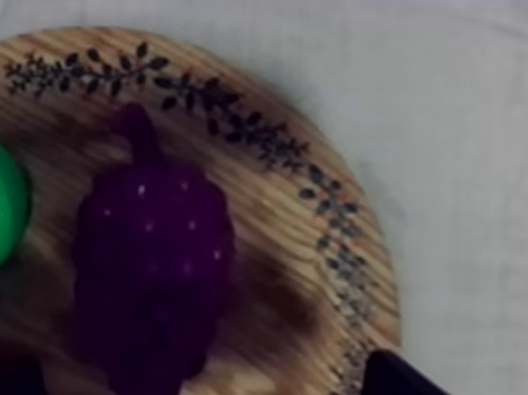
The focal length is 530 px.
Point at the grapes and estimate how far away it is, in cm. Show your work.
Position in the image: (152, 277)
Endpoints: (75, 238), (227, 298)
Span in the image = sqrt((227 - 75)^2 + (298 - 238)^2) = 163 px
Actual span ≈ 6.3 cm
Depth = focal length * actual span / span in the image = 530 * 6.3 / 163 = 20.5 cm
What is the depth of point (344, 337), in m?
0.235
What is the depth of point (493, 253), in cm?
25.0
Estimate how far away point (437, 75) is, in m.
0.244
